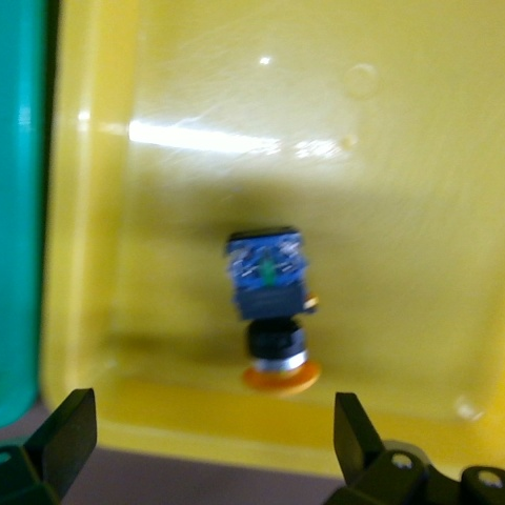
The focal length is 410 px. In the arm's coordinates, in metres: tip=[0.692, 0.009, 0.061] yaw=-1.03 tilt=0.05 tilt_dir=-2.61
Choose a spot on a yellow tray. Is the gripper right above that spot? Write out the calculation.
Yellow tray: pixel (400, 209)
Going straight down, the gripper lands at: (225, 344)
Offset right in the picture ≈ 0.092 m
Offset up in the picture ≈ 0.073 m
Picture right, in the arm's axes = (cos(yaw), sin(yaw)) = (cos(-1.03), sin(-1.03)) = (0.515, -0.857)
Picture up, in the arm's axes = (-sin(yaw), cos(yaw)) = (0.857, 0.515)
Move = offset right × picture right + offset up × picture up = 0.092 × (0.515, -0.857) + 0.073 × (0.857, 0.515) = (0.110, -0.041) m
New position = tip + move = (0.692, 0.009) + (0.110, -0.041) = (0.802, -0.032) m
Distance to move = √(0.110² + (-0.041)²) = 0.117 m
Lined up (within 0.02 m)? 0.117 ≥ 0.02, so no
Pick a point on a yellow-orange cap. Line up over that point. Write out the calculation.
Yellow-orange cap: pixel (282, 380)
Going straight down, the gripper lands at: (225, 344)
Offset right in the picture ≈ 0.029 m
Offset up in the picture ≈ -0.007 m
Picture right, in the arm's axes = (cos(yaw), sin(yaw)) = (cos(-1.03), sin(-1.03)) = (0.515, -0.857)
Picture up, in the arm's axes = (-sin(yaw), cos(yaw)) = (0.857, 0.515)
Move = offset right × picture right + offset up × picture up = 0.029 × (0.515, -0.857) + (-0.007) × (0.857, 0.515) = (0.009, -0.028) m
New position = tip + move = (0.692, 0.009) + (0.009, -0.028) = (0.701, -0.019) m
Distance to move = √(0.009² + (-0.028)²) = 0.029 m
Lined up before moving (within 0.02 m)? 0.029 ≥ 0.02, so no
